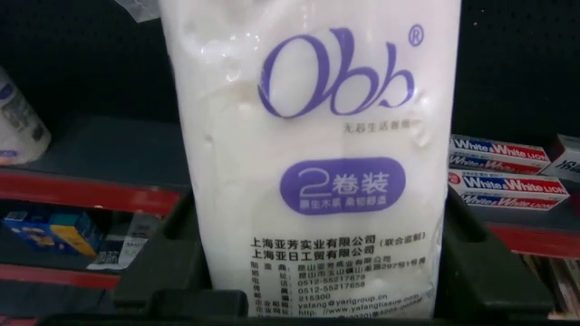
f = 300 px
What's the range from the camera to the spot at <80, 222> (inches)? Roughly is fine.
About 28 inches from the camera.
Determine whether the spot at <47, 196> is positioned at a distance of less than 30 inches from the camera. Yes or no?
yes
Quick one: the spot at <300, 39> nearer the lens than the spot at <449, 244>? Yes or no?
yes
Quick check: how far is the spot at <199, 189> from the spot at <47, 196> (inches)? Roughly is fine.
They're about 19 inches apart.
